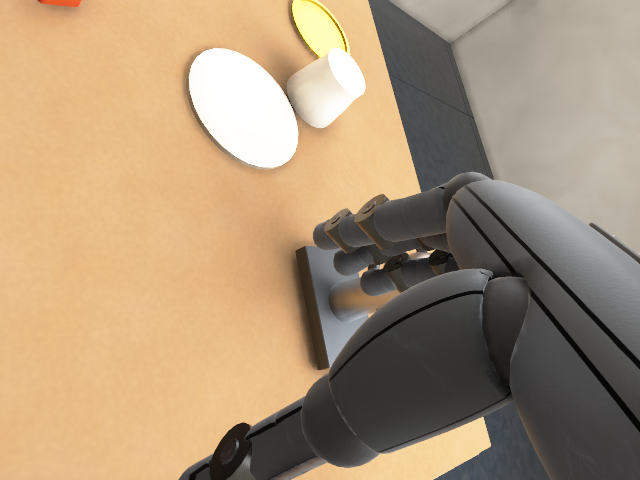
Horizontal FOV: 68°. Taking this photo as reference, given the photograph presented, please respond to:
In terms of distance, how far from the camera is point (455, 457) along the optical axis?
0.60 metres

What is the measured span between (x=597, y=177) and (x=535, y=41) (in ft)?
3.08

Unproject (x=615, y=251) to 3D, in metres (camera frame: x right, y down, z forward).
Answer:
(0.048, 0.002, 0.077)

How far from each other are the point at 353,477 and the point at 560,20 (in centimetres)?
309.8

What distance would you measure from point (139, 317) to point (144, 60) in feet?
0.84

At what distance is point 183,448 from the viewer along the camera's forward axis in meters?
0.36

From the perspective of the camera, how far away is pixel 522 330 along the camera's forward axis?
7.2 centimetres

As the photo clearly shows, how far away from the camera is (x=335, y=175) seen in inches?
24.40

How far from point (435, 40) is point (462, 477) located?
2602 millimetres

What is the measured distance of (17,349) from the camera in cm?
31.0

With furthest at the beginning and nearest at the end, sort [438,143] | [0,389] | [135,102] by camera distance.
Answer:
[438,143]
[135,102]
[0,389]

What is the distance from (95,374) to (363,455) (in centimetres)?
30.4

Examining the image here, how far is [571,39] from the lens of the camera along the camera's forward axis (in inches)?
107.46

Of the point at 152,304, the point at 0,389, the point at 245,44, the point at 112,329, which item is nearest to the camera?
the point at 0,389

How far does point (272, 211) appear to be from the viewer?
0.52m

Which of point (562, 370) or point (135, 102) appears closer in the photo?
point (562, 370)

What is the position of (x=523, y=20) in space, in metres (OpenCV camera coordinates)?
(1.268, -1.368, 2.935)

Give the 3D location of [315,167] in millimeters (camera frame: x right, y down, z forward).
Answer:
(-6, -92, 596)

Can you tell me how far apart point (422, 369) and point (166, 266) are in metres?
0.36

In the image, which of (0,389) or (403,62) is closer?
(0,389)

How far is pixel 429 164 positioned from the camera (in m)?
2.44

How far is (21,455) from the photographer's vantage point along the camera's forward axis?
0.29 meters

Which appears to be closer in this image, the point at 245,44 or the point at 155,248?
the point at 155,248
